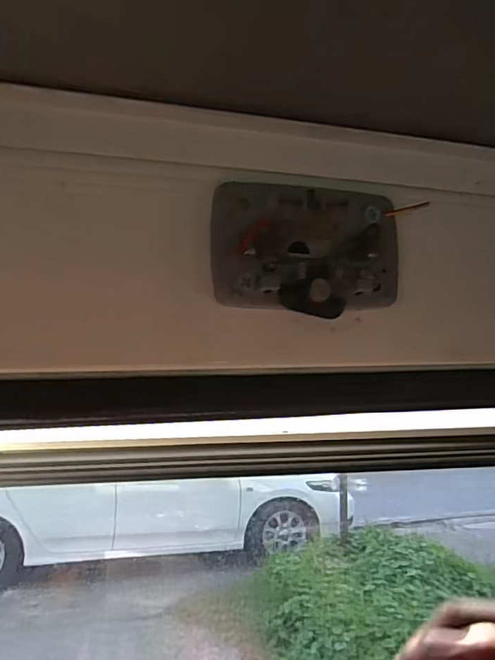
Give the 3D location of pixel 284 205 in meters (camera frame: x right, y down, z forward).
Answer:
(0.014, -0.048, 0.185)

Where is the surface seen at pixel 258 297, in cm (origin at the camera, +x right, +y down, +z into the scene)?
(0.4, -1.3, 18.4)

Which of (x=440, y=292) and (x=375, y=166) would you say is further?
(x=440, y=292)

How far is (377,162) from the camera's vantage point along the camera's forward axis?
0.206 meters

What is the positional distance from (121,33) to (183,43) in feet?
0.261

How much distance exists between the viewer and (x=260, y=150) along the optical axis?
0.190 m

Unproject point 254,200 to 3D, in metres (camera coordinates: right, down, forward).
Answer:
(0.003, -0.049, 0.182)

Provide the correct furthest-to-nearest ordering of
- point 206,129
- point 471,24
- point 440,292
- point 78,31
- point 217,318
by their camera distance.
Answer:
point 78,31 → point 471,24 → point 440,292 → point 217,318 → point 206,129

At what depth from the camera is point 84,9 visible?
58.8 cm

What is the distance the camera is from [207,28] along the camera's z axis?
0.640m

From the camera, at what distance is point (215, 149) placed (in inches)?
7.26

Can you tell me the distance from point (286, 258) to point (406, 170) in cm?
7.4

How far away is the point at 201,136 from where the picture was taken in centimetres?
18.1

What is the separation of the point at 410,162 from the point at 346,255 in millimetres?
54

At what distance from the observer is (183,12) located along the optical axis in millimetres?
623

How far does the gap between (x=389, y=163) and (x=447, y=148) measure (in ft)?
0.091

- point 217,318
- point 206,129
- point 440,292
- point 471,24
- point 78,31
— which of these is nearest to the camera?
point 206,129

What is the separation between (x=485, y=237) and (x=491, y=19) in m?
0.411

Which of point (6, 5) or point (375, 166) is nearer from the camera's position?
point (375, 166)

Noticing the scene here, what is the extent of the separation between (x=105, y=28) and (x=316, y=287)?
0.593 metres

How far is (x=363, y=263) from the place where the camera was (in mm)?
196

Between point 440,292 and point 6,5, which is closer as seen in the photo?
point 440,292

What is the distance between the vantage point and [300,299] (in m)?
0.184
